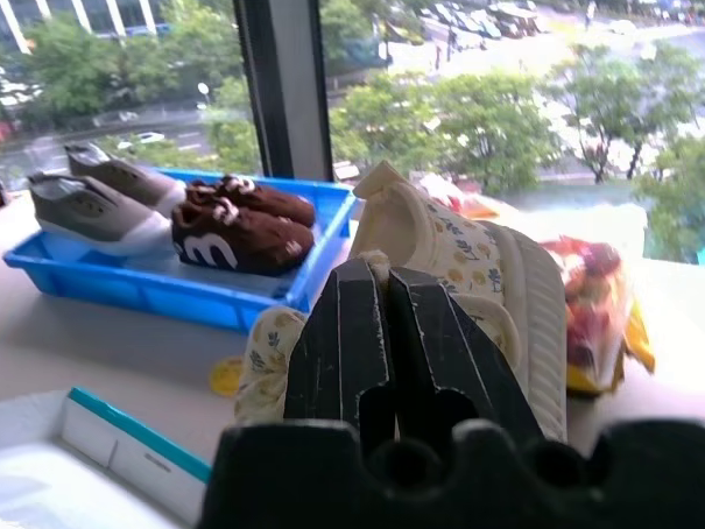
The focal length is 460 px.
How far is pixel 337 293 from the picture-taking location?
0.082 m

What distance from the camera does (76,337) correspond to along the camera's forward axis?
0.496 m

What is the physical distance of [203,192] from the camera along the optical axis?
1.728ft

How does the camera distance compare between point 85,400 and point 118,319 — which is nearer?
point 85,400

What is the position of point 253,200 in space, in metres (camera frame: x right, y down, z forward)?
(-0.113, -0.073, 0.524)

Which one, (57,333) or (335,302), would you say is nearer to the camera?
(335,302)

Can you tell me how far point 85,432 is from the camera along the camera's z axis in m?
0.362

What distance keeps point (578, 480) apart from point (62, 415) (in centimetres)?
42.2

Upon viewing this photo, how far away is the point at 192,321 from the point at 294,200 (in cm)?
18.0

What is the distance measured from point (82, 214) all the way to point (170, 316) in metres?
0.159

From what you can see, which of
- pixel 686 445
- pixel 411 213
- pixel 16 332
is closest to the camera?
pixel 686 445

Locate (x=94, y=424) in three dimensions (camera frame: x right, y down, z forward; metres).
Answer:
(-0.202, 0.126, 0.357)

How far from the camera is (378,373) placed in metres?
0.064

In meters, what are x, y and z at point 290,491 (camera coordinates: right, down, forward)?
(-0.007, 0.026, 0.052)

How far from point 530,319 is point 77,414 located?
0.369m

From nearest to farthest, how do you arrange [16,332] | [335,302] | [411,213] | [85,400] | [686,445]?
[686,445] < [335,302] < [411,213] < [85,400] < [16,332]

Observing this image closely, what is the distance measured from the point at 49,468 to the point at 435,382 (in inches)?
15.30

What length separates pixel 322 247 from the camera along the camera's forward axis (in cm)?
49.9

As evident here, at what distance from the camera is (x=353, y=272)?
9.1 centimetres

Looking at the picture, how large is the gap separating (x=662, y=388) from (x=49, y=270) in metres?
0.626

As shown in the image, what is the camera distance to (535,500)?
52mm

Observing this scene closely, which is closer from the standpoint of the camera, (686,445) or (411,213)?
(686,445)

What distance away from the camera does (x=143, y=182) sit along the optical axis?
1.893 ft
